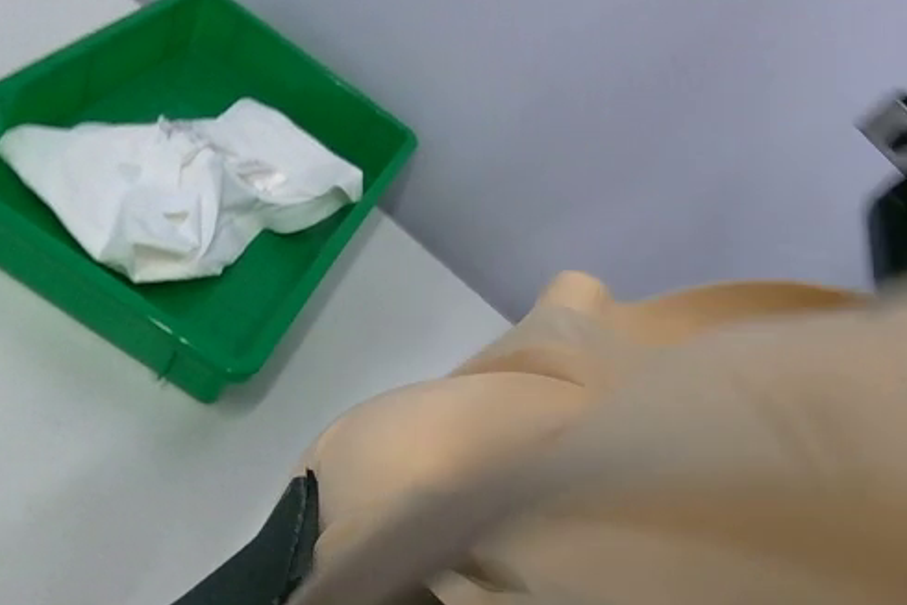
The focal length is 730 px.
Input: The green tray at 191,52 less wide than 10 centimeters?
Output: no
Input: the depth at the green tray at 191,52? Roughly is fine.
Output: 68 centimeters
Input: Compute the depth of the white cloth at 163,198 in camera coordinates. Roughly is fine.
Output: 52 centimeters
